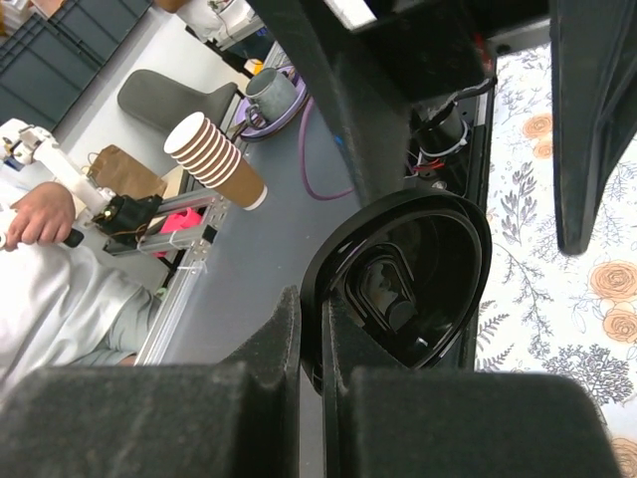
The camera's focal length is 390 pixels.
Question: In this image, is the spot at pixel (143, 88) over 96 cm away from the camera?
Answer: Yep

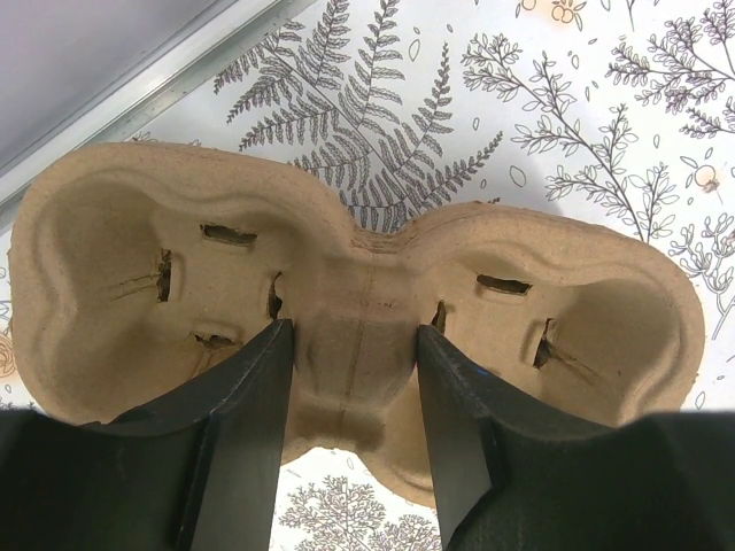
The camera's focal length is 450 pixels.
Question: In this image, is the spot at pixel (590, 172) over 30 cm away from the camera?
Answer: Nope

